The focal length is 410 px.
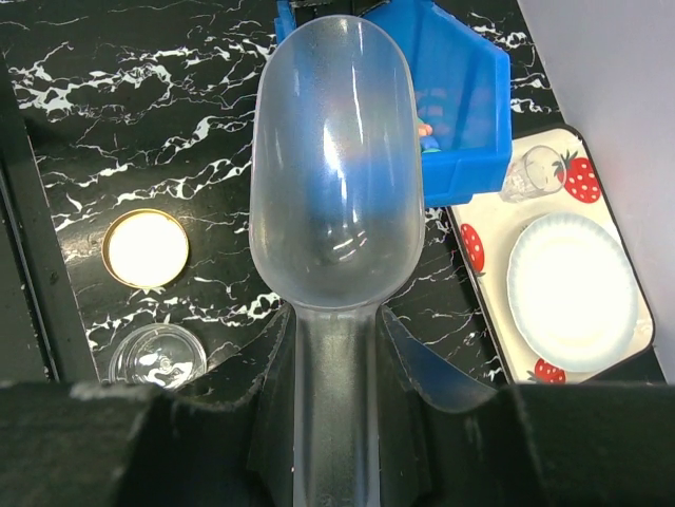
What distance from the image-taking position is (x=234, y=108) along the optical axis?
498 millimetres

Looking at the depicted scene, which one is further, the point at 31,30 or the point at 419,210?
the point at 31,30

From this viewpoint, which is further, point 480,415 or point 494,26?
point 494,26

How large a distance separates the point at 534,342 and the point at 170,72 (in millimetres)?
550

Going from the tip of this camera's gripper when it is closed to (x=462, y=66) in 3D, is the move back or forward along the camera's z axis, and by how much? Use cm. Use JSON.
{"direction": "forward", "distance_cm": 19.2}

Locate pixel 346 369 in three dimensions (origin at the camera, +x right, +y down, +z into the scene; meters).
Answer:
(0.001, 0.034, 0.128)

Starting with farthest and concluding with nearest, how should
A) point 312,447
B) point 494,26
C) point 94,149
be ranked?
point 494,26, point 94,149, point 312,447

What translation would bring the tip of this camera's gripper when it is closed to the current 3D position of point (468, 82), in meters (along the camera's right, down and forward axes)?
(0.105, -0.162, 0.185)

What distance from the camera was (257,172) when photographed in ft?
0.467

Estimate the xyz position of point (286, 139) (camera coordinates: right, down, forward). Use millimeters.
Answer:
(-19, -40, 142)

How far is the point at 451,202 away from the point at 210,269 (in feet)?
0.896

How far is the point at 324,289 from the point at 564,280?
531 millimetres

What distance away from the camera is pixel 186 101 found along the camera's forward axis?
48.4cm

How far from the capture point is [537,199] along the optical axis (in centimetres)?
59.3

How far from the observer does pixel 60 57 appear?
455 millimetres

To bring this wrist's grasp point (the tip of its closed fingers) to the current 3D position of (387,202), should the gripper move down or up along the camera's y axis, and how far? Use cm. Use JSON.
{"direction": "up", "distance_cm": 3.8}

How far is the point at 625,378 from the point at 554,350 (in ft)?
0.543

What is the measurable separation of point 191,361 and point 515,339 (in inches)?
15.78

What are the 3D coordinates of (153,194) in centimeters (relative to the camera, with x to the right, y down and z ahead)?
(-20.9, -7.0, 45.7)

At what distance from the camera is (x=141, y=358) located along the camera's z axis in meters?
0.427

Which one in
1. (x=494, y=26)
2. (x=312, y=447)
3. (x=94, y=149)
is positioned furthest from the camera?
(x=494, y=26)

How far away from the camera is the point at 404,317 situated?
51.3 cm

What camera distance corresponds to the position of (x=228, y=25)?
513 mm

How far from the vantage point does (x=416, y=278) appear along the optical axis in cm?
52.6

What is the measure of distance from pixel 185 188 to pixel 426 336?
33.8 centimetres

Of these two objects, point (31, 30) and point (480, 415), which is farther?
point (31, 30)

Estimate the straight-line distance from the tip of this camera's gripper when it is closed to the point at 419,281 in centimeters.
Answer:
39.1
